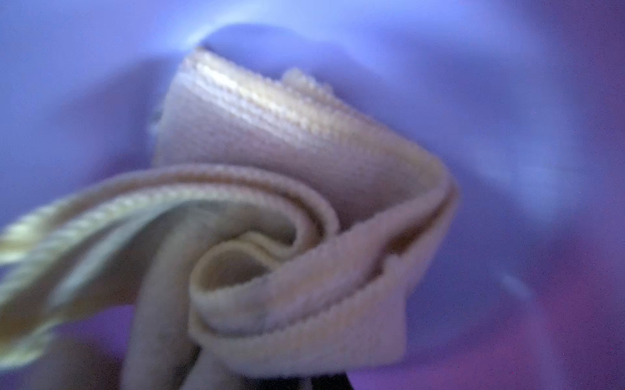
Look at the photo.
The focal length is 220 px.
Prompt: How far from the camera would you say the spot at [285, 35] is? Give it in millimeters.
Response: 60 mm

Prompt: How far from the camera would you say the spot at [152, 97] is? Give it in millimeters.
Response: 67 mm

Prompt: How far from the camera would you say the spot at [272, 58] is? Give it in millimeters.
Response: 63 mm

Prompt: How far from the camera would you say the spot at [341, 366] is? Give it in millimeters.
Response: 62 mm

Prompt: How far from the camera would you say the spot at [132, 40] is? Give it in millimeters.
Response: 61 mm

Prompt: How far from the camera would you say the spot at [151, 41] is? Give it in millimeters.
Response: 62 mm

